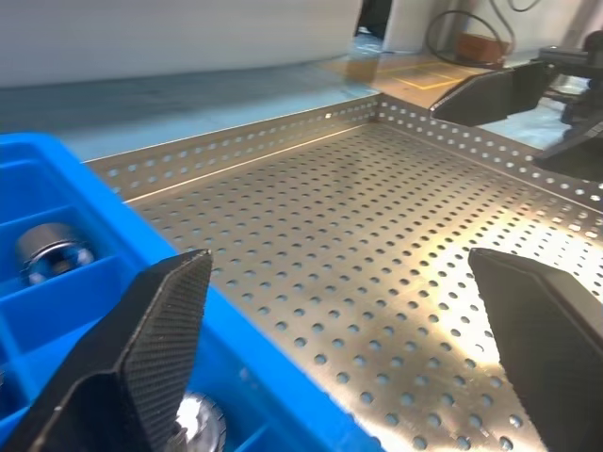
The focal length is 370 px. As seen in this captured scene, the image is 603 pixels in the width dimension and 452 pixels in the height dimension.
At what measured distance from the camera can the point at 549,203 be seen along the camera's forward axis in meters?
0.377

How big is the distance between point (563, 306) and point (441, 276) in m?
0.206

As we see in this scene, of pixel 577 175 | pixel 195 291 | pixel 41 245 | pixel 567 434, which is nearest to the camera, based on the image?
pixel 567 434

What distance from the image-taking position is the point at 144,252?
162mm

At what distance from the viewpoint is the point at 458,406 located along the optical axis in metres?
0.183

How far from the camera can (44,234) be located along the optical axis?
0.190 metres

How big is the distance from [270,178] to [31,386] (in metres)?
0.251

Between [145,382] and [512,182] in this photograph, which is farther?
[512,182]

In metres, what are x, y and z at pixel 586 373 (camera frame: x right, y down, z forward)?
(0.047, 0.024, 0.062)

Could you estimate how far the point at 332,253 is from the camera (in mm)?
271

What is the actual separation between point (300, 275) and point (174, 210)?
117mm

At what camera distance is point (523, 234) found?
0.326 m

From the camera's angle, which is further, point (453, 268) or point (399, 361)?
point (453, 268)

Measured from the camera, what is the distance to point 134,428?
62mm

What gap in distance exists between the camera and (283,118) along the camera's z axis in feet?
1.243

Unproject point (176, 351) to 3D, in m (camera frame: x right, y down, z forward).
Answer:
(-0.027, 0.026, 0.078)

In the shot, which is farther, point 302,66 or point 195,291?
point 302,66

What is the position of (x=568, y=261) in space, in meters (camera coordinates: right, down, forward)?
(0.216, 0.027, 0.302)

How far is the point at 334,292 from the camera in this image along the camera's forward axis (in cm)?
24.0

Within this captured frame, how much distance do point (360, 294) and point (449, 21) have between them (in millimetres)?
986

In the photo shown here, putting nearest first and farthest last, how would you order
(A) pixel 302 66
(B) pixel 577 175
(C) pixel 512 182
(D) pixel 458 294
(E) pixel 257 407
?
(E) pixel 257 407
(B) pixel 577 175
(D) pixel 458 294
(C) pixel 512 182
(A) pixel 302 66

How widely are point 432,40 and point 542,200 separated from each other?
765 millimetres

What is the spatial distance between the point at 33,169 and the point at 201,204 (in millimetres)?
114
